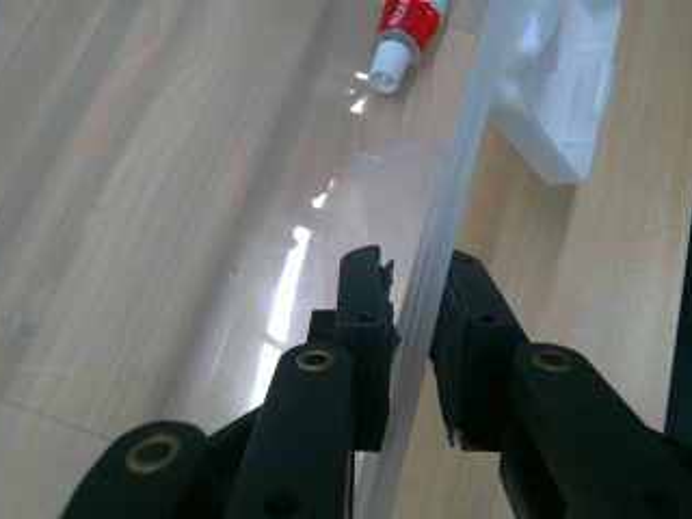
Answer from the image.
Question: What depth does the camera see the spot at pixel (219, 31) at? Reply in plain English.
Answer: Estimated at 22.2cm.

Question: From this vantage point, how far off is the spot at pixel (626, 234)? Reply in plain English.
Answer: 18.6cm.

Question: Camera-to-spot at pixel (463, 293) range? Reply in plain English.
Answer: Somewhere near 8.6cm.

Question: Looking at this photo, is the spot at pixel (576, 284) farther from the camera than the spot at pixel (489, 336)? (yes/no)
Answer: Yes

Question: Which has the larger depth value, the spot at pixel (182, 68) or the spot at pixel (208, 362)? Reply in plain English.
Answer: The spot at pixel (182, 68) is farther.

Question: Could you work out the distance between the spot at pixel (463, 293) and the spot at pixel (219, 31)? Reply in plain English.
Answer: Looks like 19.5cm.

